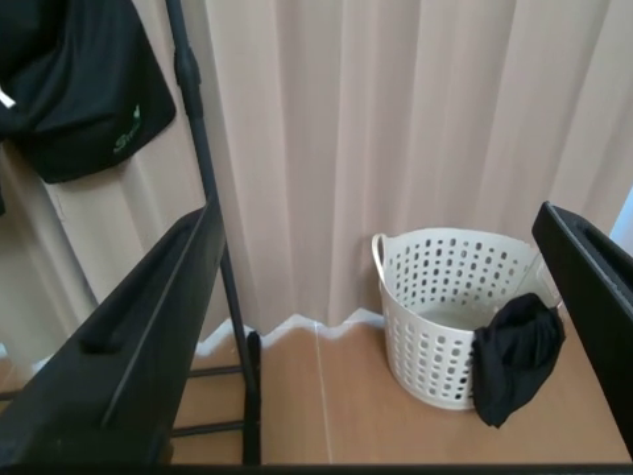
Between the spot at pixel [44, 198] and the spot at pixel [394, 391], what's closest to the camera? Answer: The spot at pixel [44, 198].
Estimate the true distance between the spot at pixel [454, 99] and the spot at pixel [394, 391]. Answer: 742 mm.
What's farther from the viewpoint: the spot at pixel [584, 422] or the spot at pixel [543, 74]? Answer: The spot at pixel [584, 422].
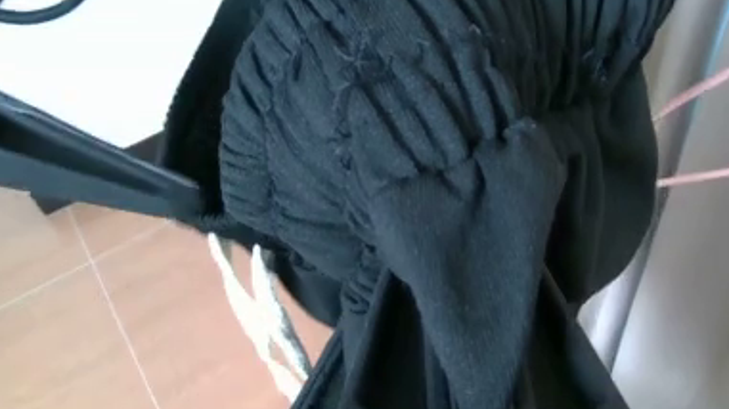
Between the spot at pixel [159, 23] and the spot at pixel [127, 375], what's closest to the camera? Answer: The spot at pixel [127, 375].
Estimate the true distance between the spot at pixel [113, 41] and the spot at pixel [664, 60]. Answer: 1394 mm.
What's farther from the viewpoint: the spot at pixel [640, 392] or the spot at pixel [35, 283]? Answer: The spot at pixel [35, 283].
